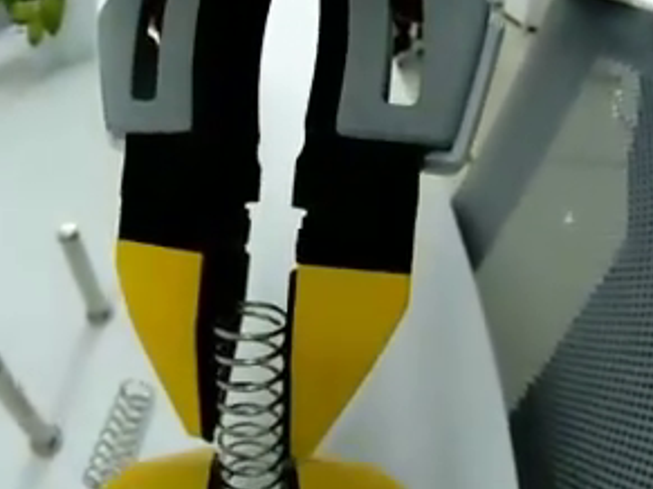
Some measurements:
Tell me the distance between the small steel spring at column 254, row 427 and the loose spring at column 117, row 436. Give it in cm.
11.1

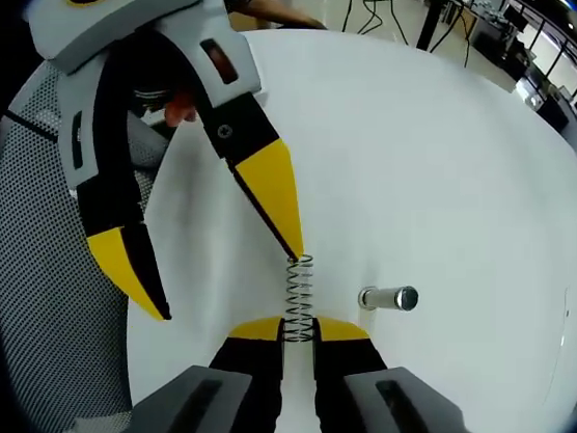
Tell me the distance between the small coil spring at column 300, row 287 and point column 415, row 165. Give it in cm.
14.9

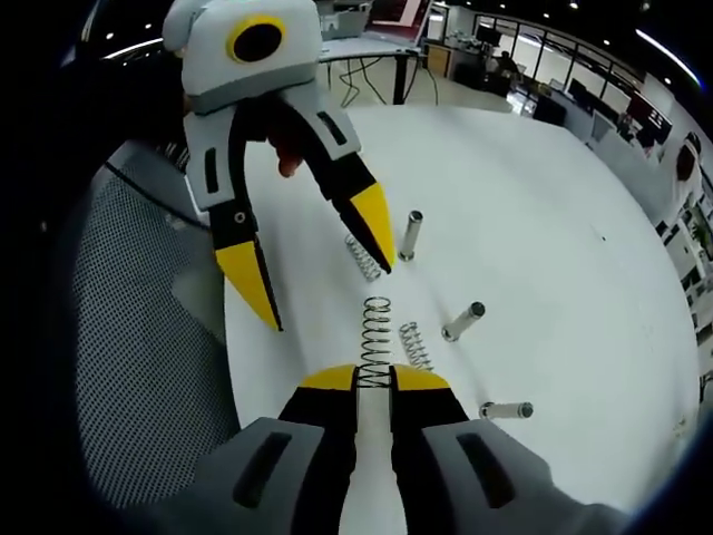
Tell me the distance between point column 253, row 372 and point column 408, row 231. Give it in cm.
18.3

